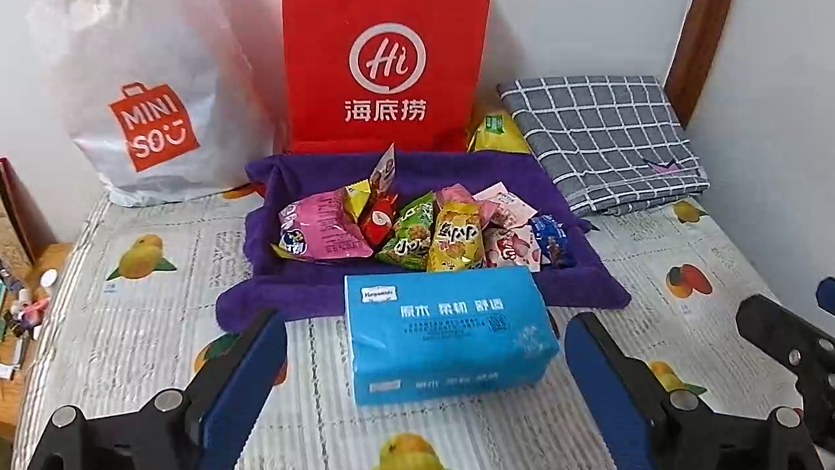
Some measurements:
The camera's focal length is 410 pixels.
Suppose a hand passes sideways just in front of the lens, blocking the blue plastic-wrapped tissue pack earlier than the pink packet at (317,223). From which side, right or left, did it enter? right
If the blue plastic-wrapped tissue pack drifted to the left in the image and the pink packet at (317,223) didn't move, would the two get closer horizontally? yes
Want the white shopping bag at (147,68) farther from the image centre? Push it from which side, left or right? right
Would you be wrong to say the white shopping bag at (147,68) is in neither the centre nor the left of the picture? yes
